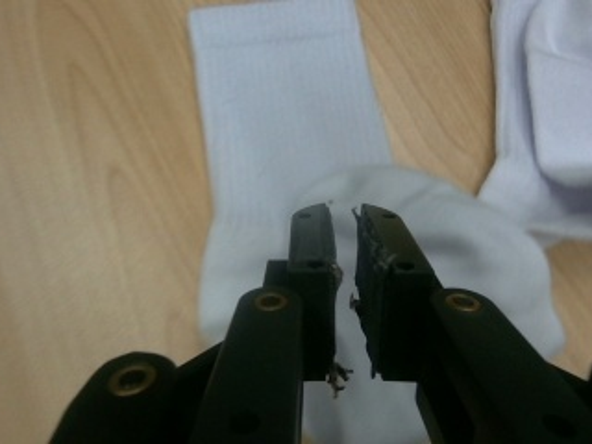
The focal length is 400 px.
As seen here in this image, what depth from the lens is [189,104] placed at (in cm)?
16.1

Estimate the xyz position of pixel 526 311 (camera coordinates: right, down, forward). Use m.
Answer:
(0.073, 0.029, 0.126)

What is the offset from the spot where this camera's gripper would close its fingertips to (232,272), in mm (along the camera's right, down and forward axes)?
(-33, 12, 31)

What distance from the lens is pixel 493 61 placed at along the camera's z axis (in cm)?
18.0

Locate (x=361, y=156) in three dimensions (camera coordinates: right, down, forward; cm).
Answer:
(2.6, -2.6, 15.9)

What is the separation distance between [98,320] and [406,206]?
0.365 feet

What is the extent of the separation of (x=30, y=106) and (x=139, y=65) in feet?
0.144

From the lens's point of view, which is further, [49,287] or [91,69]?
[91,69]

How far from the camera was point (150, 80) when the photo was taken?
0.163 m

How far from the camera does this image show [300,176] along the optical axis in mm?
154

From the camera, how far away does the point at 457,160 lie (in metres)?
0.164

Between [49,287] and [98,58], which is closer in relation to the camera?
[49,287]

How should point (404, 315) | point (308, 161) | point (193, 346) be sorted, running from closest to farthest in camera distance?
point (404, 315)
point (193, 346)
point (308, 161)

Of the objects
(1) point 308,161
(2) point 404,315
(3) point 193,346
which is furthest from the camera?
(1) point 308,161

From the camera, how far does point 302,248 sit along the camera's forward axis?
86 millimetres

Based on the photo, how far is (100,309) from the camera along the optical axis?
0.137m

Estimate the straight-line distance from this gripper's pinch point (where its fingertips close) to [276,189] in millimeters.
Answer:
48

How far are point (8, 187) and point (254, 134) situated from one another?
0.300ft

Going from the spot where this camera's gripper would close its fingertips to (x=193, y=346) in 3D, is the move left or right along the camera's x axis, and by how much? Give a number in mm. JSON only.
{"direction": "left", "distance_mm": 45}

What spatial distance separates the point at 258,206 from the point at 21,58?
0.372 ft

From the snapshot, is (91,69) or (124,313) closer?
(124,313)

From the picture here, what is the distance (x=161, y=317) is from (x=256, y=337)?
0.284 ft

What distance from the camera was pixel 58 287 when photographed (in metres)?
0.138

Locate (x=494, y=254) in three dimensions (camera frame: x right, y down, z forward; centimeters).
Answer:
(6.4, 1.0, 12.9)

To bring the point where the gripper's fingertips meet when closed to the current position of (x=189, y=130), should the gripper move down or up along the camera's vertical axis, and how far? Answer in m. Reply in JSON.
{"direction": "up", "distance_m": 0.042}

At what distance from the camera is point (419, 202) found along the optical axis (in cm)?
13.9

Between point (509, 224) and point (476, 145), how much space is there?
0.047 m
